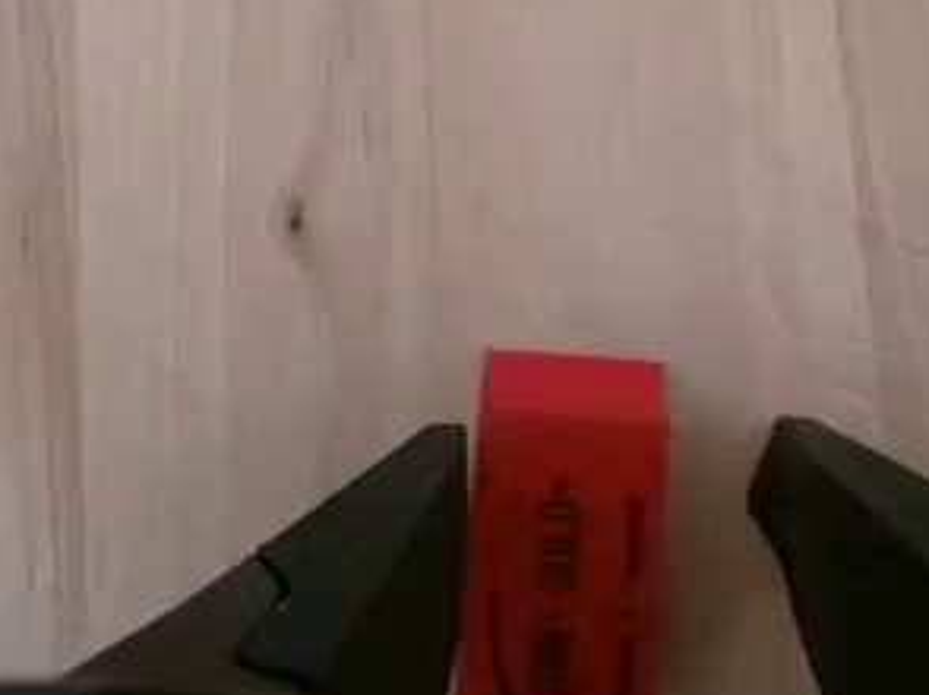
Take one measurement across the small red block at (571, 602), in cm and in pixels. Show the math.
Physical span ≈ 1.5 cm
Edges: (473, 594), (655, 610)
Apparent span = √((655 − 473)² + (610 − 594)²) = 183 px
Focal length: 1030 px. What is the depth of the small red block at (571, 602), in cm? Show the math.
Depth = focal length × physical span ÷ apparent span = 1030 × 1.5 ÷ 183 = 8.4 cm
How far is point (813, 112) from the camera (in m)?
0.10
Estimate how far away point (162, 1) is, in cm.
10.9
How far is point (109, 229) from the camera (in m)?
0.11
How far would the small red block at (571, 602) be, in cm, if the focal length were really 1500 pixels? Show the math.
Depth = focal length × physical span ÷ apparent span = 1500 × 1.5 ÷ 183 = 12.3 cm
